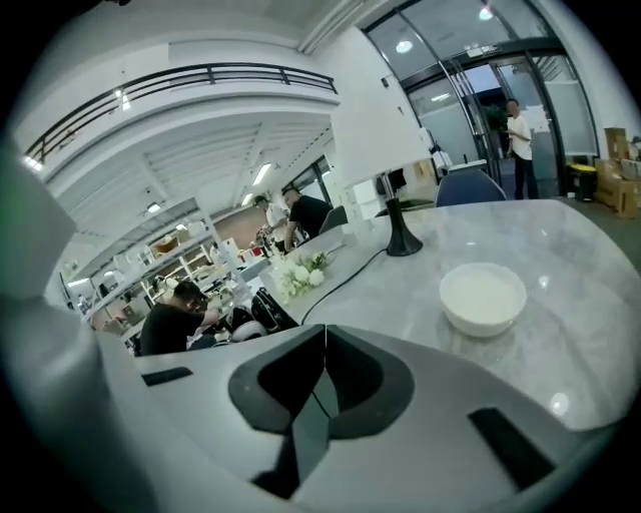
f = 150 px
(1) Estimate the distance between the camera and the lamp near (386, 140). Answer in a sentence. Write "NOT_FOUND" for anything that's not in the picture.
Solution: The camera depth at the lamp near (386, 140) is 23 cm.
(2) Camera-to-pixel (418, 339) range? Answer in a sentence.
Solution: The depth of pixel (418, 339) is 16 cm.
(3) Based on this photo, what's the distance between pixel (419, 167) and pixel (438, 170)? Answer in a sentence.
Solution: Between pixel (419, 167) and pixel (438, 170), the distance is 35 cm.
